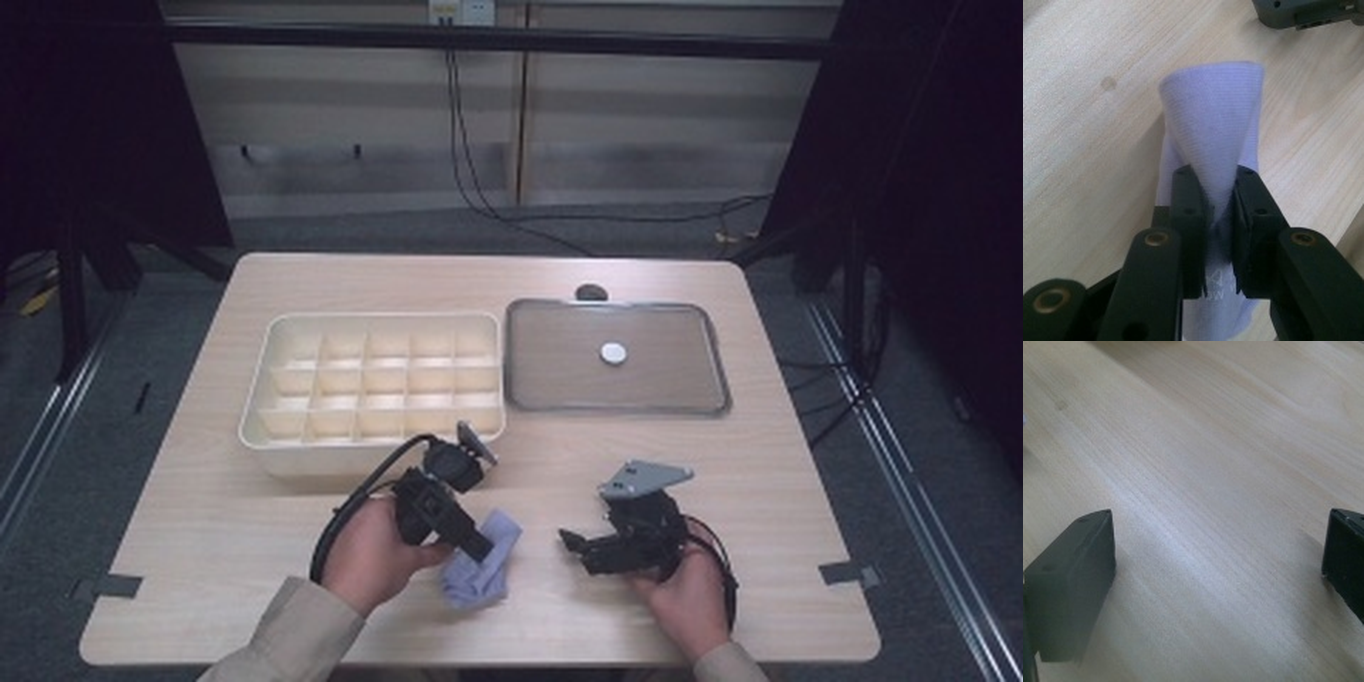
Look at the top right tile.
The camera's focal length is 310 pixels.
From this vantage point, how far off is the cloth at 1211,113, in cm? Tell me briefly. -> The z-distance from the camera to the cloth at 1211,113 is 8.2 centimeters.
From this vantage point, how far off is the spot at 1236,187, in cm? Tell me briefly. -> The z-distance from the camera to the spot at 1236,187 is 8.9 centimeters.
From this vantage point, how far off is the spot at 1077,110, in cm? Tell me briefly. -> The z-distance from the camera to the spot at 1077,110 is 12.7 centimeters.
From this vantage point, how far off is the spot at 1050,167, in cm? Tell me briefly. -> The z-distance from the camera to the spot at 1050,167 is 12.3 centimeters.
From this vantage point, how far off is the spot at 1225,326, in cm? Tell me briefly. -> The z-distance from the camera to the spot at 1225,326 is 9.3 centimeters.
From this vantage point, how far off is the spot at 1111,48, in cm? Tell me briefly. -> The z-distance from the camera to the spot at 1111,48 is 13.1 centimeters.
